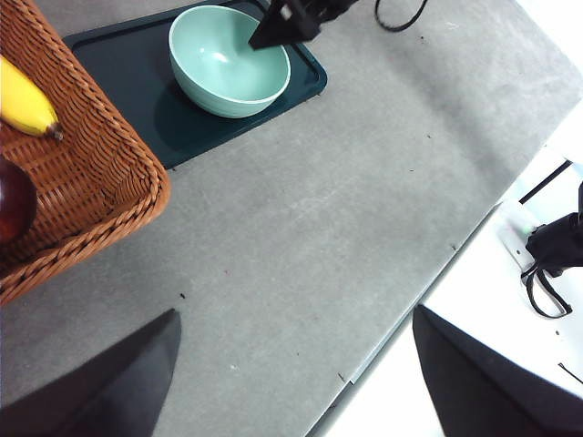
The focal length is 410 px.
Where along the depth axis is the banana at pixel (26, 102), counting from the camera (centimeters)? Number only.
31.5

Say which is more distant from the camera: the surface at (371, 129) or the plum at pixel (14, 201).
surface at (371, 129)

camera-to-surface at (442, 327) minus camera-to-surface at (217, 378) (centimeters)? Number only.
-23.1

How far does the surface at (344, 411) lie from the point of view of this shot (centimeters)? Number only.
36.4

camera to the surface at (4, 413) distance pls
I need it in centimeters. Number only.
7.3

